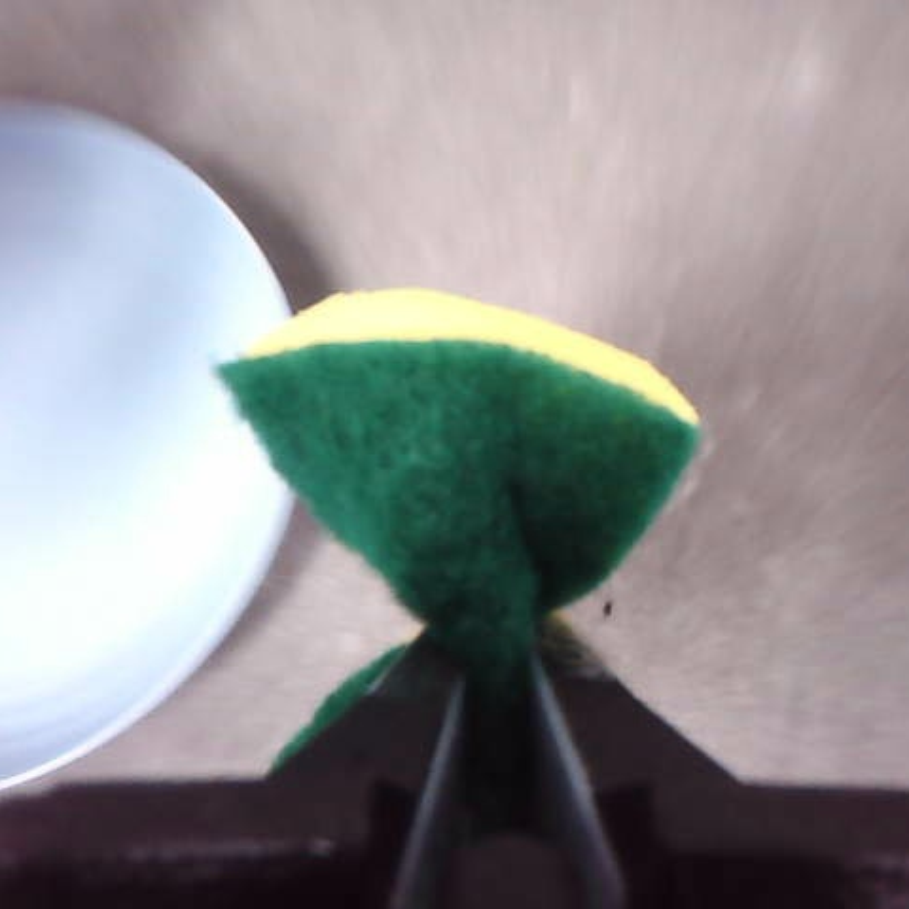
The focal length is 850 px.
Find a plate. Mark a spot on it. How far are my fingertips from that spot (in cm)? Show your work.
Where the fingertips would meet: at (495, 616), depth: about 13.4 cm
Plate: at (46, 457), depth: about 26.3 cm
Ahead = object depth - fingertip depth = 26.3 - 13.4 = 12.9 cm
Right of the fingertips: about -13.8 cm
Down from the fingertips: about -2.4 cm
Distance = sqrt(ahead^2 + right^2 + down^2) = sqrt(12.9^2 + (-13.8)^2 + (-2.4)^2) = 19.0 cm
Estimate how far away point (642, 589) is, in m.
0.25
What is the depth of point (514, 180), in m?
0.28
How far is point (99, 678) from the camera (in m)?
0.24
